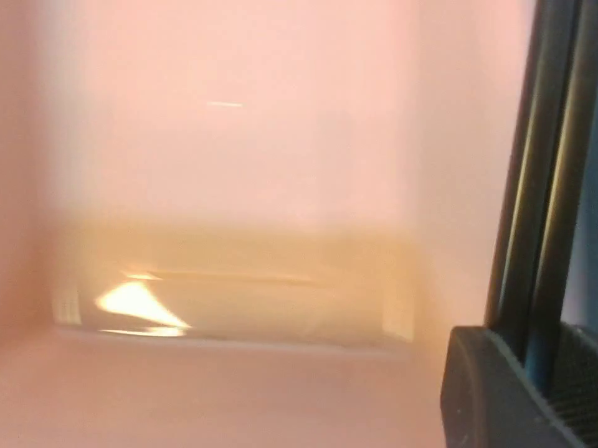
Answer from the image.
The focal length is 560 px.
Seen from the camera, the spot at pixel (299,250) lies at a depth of 27.7 centimeters.
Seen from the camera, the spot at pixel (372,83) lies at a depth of 27.7 centimeters.
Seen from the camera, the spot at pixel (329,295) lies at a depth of 27.7 centimeters.
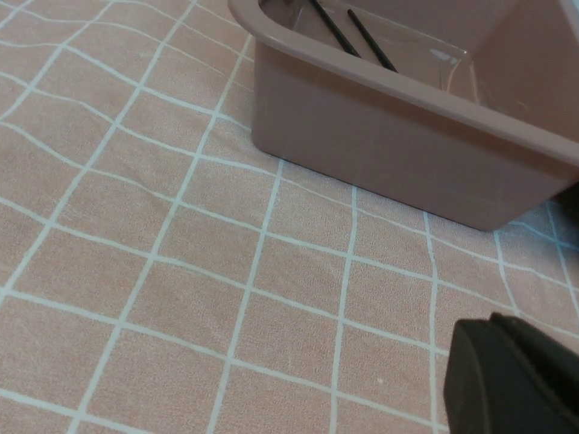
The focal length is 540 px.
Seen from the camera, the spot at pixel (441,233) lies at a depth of 34.5 centimeters.
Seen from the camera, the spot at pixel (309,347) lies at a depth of 25.8 centimeters.
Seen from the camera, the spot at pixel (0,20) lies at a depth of 33.6 centimeters.
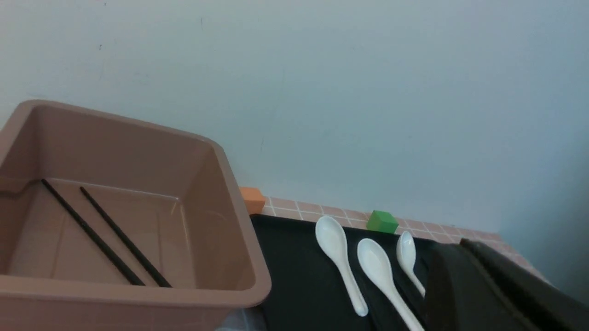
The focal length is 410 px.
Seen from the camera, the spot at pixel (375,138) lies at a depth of 70.9 centimeters.
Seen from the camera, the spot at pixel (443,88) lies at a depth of 70.0 centimeters.
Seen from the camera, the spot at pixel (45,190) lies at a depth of 49.1 centimeters.
